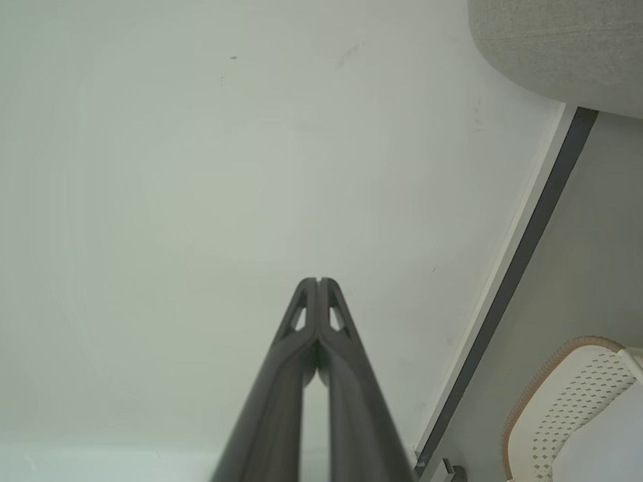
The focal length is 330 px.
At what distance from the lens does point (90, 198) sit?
56.5 centimetres

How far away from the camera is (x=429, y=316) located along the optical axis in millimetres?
728

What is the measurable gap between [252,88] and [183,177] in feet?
0.60

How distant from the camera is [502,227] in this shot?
63.5cm

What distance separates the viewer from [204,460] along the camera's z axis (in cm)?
94.4

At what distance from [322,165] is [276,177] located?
0.08 metres

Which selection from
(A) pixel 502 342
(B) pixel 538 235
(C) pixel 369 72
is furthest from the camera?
(A) pixel 502 342

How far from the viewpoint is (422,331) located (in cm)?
74.8

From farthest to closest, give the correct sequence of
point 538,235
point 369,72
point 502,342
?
point 502,342
point 538,235
point 369,72

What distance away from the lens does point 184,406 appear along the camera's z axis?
0.83 meters

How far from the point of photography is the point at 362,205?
1.954 ft

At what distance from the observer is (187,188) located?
1.855 feet

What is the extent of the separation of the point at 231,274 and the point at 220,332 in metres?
0.16

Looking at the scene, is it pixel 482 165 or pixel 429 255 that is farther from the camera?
pixel 429 255

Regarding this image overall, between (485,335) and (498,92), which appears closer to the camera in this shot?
(498,92)

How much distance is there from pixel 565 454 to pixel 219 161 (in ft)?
2.35

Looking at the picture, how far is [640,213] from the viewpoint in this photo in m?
0.46

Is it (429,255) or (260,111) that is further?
(429,255)

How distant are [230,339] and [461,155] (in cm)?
59.9

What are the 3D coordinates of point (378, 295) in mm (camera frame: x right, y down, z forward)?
(120, 116, 692)

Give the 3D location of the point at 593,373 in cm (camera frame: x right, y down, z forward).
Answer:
(36.7, 17.9, 41.5)

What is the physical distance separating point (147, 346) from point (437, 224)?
2.224 feet

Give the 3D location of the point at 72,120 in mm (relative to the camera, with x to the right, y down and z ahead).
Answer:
(-381, -185, 506)
